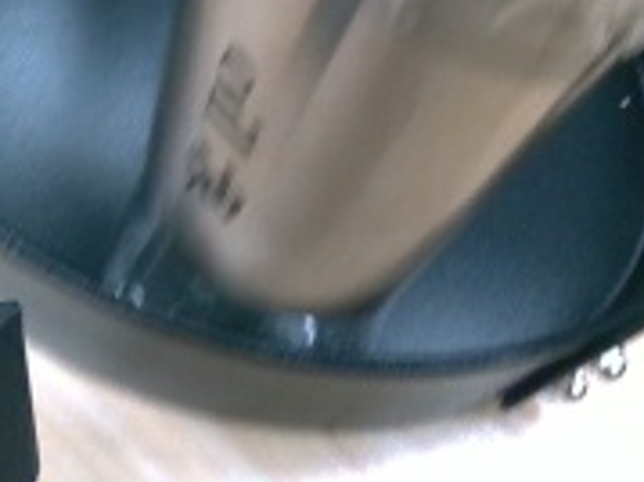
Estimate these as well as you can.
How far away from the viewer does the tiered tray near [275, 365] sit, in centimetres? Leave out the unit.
14
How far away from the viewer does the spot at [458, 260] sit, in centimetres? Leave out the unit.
20
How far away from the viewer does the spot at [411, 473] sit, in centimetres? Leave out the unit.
18
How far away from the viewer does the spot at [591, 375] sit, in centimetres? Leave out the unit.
20
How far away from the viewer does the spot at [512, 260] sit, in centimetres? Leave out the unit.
21
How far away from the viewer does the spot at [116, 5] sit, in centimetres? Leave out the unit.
21
